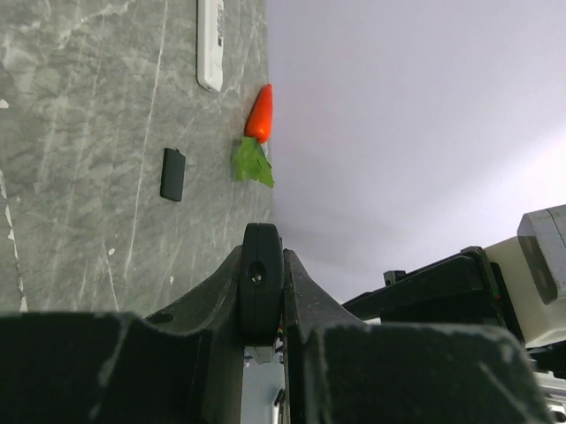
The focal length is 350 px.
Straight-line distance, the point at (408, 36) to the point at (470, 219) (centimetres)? 40.2cm
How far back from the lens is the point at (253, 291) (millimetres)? 101mm
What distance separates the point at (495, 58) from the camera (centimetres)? 66.6cm
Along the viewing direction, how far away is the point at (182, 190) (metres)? 0.427m
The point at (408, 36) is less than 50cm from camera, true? no
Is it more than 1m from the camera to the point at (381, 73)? no
